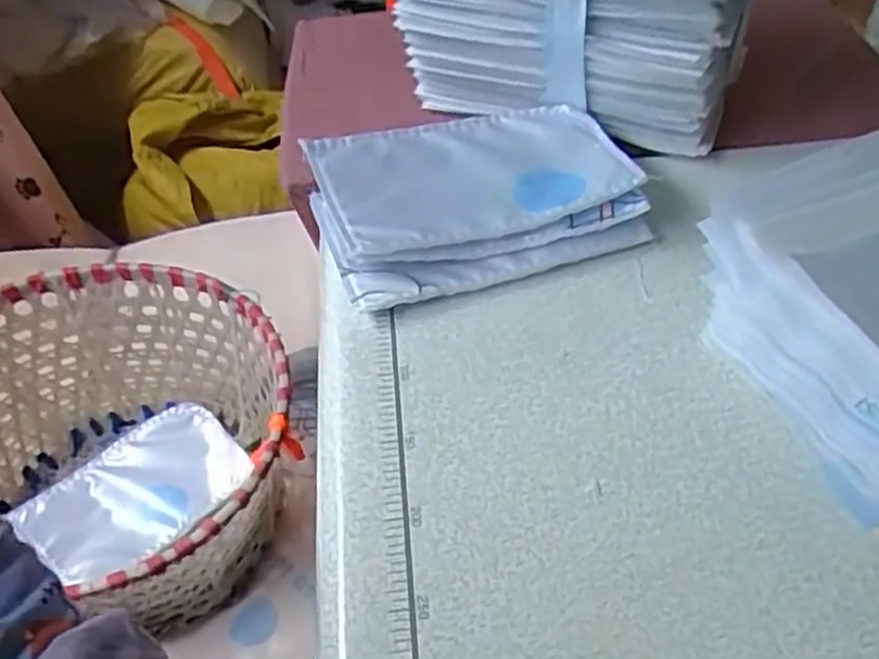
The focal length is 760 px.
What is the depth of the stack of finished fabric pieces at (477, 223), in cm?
53.1
